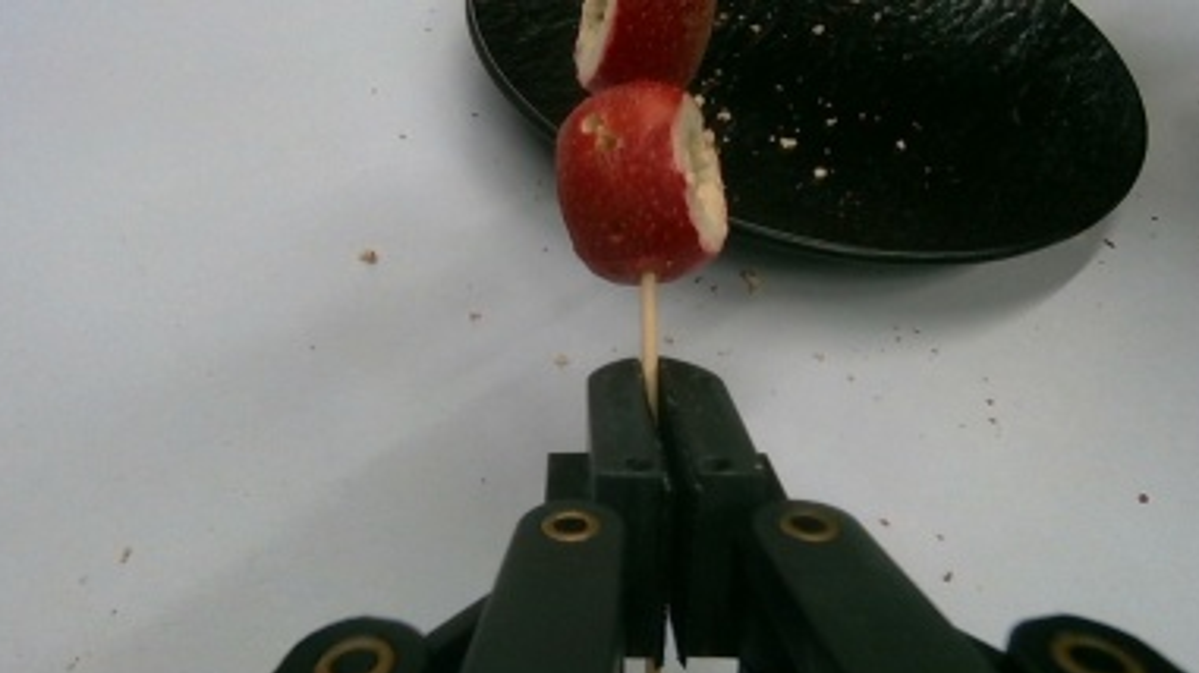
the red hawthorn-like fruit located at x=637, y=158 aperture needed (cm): 2
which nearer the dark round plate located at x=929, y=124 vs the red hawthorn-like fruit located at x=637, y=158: red hawthorn-like fruit
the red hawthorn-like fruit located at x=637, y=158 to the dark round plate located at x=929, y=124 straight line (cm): 17
